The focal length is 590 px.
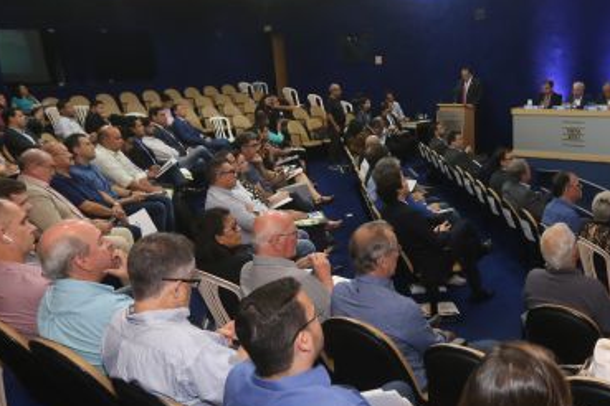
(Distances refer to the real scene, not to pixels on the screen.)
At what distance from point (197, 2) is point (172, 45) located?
1371 millimetres

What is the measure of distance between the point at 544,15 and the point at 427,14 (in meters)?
3.12

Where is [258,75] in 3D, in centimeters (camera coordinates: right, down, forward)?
(-114, -366, 1804)

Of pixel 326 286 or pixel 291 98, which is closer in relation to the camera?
pixel 326 286

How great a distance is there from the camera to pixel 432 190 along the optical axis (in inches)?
356

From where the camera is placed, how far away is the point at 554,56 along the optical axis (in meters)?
11.1

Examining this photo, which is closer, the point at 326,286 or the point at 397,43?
the point at 326,286

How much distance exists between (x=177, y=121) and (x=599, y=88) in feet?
24.8

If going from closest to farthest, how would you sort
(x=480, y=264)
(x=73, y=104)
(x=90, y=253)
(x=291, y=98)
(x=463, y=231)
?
(x=90, y=253), (x=463, y=231), (x=480, y=264), (x=73, y=104), (x=291, y=98)

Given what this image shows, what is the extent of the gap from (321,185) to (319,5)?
7.69m

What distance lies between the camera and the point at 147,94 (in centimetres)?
1537

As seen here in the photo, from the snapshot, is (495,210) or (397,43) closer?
(495,210)

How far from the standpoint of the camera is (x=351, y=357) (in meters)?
2.63

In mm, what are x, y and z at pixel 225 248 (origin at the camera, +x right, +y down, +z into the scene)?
(-493, 315, 4222)

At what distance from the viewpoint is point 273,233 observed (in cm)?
335

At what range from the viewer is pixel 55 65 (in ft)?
49.3

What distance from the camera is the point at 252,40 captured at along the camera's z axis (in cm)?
1788

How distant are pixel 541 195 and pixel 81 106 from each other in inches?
369

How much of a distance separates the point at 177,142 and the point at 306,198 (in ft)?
13.0

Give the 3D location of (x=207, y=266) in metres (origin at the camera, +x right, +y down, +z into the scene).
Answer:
(-0.60, 0.43, 4.15)

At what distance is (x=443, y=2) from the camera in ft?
43.0

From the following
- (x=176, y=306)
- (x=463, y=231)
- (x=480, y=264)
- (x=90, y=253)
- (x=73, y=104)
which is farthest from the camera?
(x=73, y=104)

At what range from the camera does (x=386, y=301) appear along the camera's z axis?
2723 millimetres
